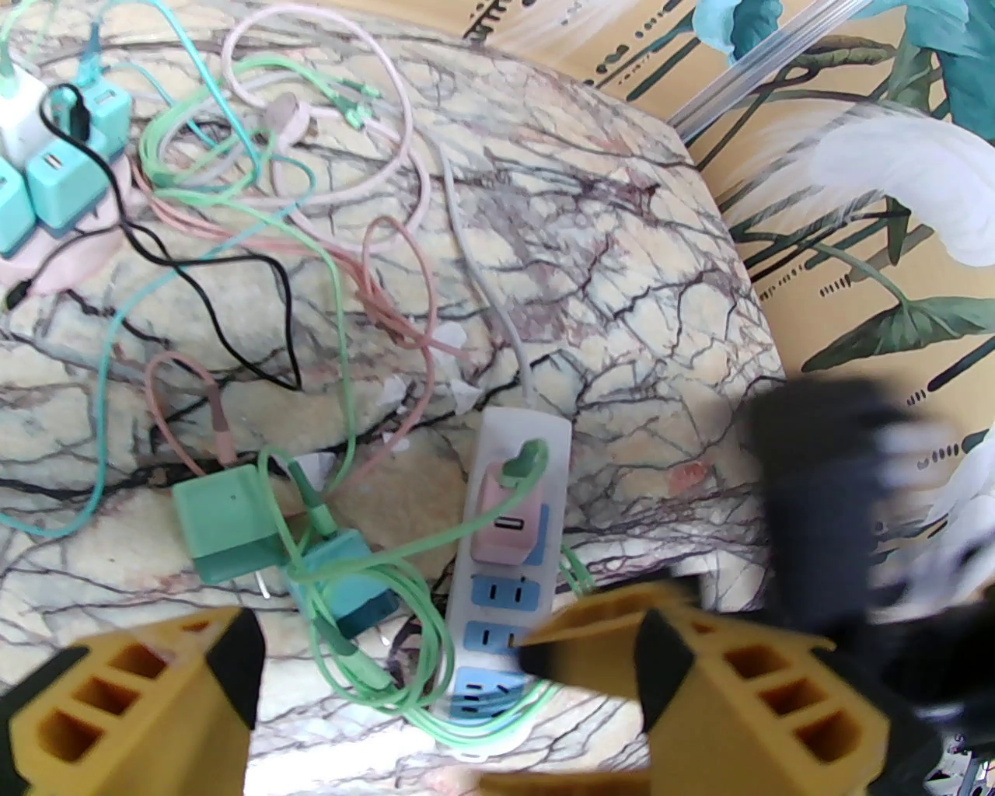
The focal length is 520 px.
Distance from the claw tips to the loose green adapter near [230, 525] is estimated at 0.136 metres.
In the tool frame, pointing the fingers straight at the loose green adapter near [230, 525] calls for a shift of 0.083 metres left and 0.059 metres down.
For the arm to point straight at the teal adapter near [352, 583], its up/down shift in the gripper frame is 0.092 metres down.
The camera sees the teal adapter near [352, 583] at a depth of 0.212 metres.
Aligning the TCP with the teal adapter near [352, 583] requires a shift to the left.
